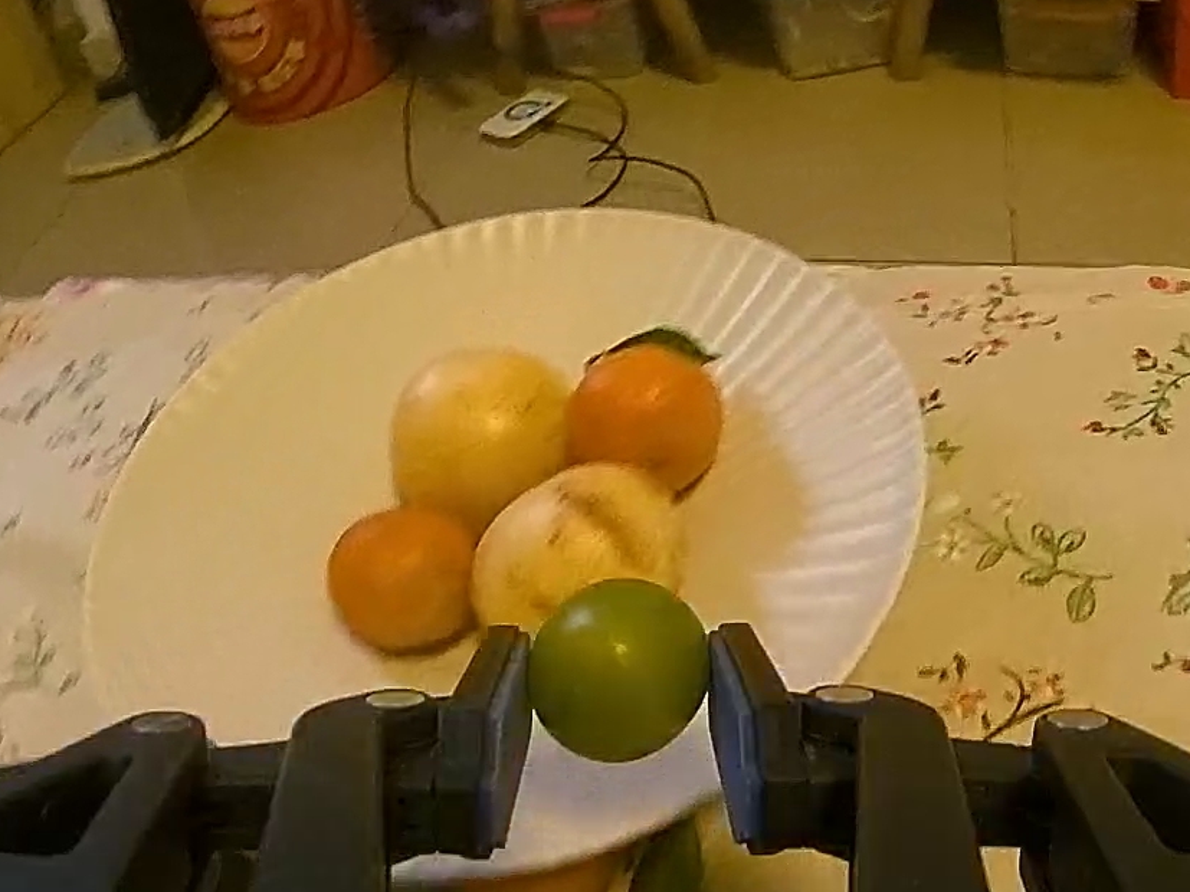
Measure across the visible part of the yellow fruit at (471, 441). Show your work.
Actual size: about 4.6 cm
Edge pixels: (390, 440), (564, 444)
Size in pixels = sqrt((564 - 390)^2 + (444 - 440)^2) = 174 px
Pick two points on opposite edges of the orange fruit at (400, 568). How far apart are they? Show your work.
Actual size: about 3.4 cm
Edge pixels: (400, 508), (400, 651)
Size in pixels = 651 - 508 = 143 px
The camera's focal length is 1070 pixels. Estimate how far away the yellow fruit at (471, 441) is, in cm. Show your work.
Depth = focal length * actual size / size in pixels = 1070 * 4.6 / 174 = 28.3 cm
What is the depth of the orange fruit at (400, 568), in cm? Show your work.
Depth = focal length * actual size / size in pixels = 1070 * 3.4 / 143 = 25.4 cm
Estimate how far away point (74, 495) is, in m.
0.33
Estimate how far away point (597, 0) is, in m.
1.10
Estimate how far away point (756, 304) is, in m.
0.29
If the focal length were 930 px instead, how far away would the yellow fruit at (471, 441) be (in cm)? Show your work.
Depth = focal length * actual size / size in pixels = 930 * 4.6 / 174 = 24.6 cm
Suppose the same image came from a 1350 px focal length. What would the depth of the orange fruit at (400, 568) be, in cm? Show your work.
Depth = focal length * actual size / size in pixels = 1350 * 3.4 / 143 = 32.1 cm
